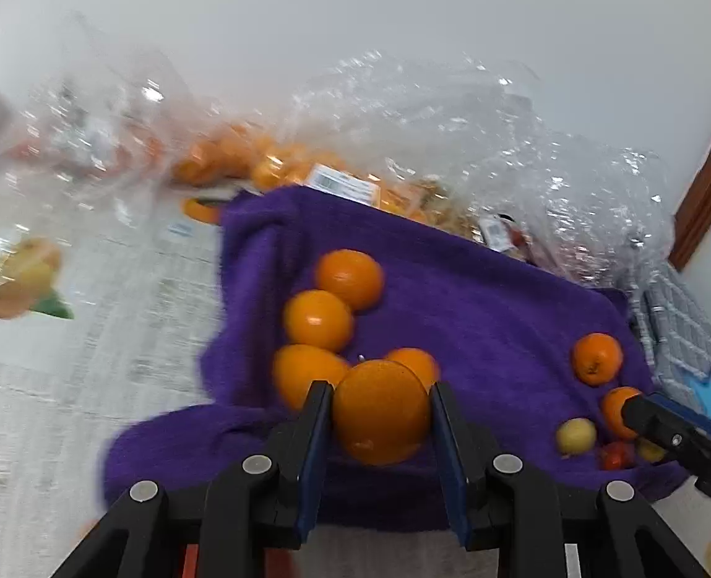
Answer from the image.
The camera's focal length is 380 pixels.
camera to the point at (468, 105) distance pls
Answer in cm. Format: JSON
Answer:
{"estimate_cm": 36.2}
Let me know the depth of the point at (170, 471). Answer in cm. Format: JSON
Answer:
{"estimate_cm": 10.3}
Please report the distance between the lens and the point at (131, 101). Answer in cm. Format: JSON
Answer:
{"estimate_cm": 21.5}
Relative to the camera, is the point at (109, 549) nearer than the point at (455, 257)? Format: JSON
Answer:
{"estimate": true}
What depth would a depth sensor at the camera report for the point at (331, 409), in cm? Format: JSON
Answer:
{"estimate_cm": 11.0}
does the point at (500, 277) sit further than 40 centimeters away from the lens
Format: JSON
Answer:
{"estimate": false}
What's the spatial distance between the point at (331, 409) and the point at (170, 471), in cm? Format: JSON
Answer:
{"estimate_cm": 5.8}
